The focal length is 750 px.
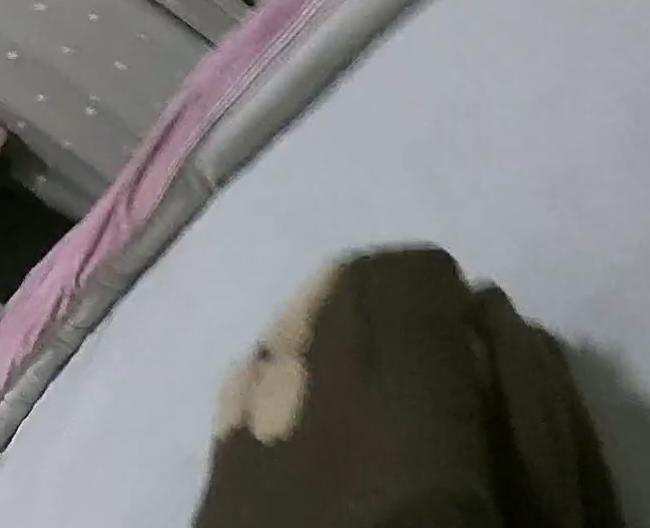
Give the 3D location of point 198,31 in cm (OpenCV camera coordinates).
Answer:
(-41.1, -77.9, 235.7)

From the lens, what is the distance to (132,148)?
8.518 ft

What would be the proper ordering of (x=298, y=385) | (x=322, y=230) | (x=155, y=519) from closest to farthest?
(x=298, y=385)
(x=155, y=519)
(x=322, y=230)

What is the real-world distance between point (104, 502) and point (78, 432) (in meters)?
0.27

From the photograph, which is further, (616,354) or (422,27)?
(422,27)

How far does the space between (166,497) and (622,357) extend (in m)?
0.41

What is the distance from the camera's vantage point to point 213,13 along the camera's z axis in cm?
231.7

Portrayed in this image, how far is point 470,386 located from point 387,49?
2.449 ft

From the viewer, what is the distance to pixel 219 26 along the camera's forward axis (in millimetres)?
2340

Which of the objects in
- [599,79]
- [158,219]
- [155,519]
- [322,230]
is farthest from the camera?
[158,219]

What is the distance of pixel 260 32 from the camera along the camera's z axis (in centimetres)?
105.4

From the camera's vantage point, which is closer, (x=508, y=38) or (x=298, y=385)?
(x=298, y=385)

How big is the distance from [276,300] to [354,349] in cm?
42.7

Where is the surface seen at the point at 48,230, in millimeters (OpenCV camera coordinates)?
(-1013, -153, 2624)

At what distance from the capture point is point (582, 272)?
1.148 feet

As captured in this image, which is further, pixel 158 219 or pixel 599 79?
pixel 158 219

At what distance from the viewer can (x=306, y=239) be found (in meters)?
0.69

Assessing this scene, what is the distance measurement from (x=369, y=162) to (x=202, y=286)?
280 mm

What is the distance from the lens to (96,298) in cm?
122.5

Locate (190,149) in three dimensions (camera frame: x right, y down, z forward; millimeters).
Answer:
(-194, -171, 1074)

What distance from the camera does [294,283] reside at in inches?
25.00

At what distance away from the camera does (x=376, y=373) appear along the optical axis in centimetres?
20.8

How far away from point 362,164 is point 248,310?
171mm
